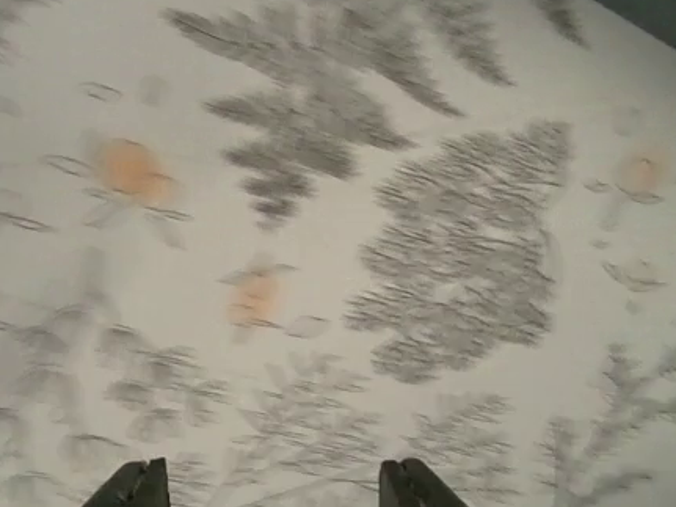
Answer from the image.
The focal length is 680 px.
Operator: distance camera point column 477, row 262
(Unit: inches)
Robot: That's 6.9 inches.
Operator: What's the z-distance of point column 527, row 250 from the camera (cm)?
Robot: Maybe 17.4 centimeters.
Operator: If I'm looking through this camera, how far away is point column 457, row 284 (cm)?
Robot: About 17.6 centimeters.
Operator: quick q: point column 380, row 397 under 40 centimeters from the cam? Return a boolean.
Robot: True
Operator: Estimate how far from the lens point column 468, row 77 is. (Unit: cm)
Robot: The depth is 15.7 centimeters.
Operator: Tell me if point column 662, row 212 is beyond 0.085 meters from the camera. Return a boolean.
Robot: True
